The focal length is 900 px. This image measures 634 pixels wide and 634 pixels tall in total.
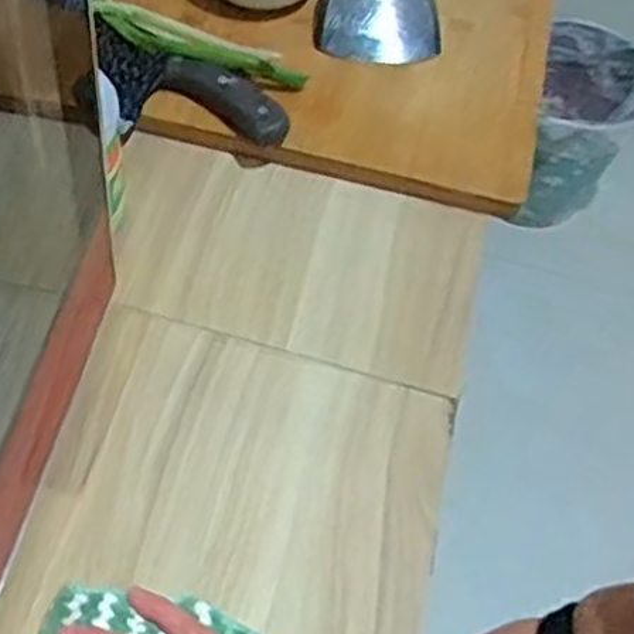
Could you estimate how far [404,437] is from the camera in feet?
1.80

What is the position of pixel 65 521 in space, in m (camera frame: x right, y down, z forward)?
(-0.142, 0.115, 0.496)

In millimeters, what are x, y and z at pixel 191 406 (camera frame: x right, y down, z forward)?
(-78, 54, 547)

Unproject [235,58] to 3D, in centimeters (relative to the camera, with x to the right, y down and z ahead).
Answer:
(-6.0, -18.8, 64.2)

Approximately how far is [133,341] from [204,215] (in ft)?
0.38

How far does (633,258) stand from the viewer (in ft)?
5.25

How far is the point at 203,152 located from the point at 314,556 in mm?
295

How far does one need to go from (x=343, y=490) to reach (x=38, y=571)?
0.18 metres

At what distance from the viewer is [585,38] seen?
4.636 ft

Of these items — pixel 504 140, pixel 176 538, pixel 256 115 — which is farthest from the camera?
pixel 504 140

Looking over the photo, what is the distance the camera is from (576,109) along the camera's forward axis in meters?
1.48

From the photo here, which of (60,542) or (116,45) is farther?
(116,45)

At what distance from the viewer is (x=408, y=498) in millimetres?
535

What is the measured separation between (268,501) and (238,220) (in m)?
0.20

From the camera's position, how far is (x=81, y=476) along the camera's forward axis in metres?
0.51

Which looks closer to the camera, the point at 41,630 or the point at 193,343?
the point at 41,630

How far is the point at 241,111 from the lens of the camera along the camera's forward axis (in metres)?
0.64

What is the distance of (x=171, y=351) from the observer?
1.818 ft

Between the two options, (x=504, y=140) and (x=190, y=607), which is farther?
(x=504, y=140)

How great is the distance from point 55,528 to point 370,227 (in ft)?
0.99

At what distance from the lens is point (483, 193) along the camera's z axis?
0.64 meters

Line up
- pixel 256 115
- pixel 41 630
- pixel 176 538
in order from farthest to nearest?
1. pixel 256 115
2. pixel 176 538
3. pixel 41 630

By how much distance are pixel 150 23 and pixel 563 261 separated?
1056mm
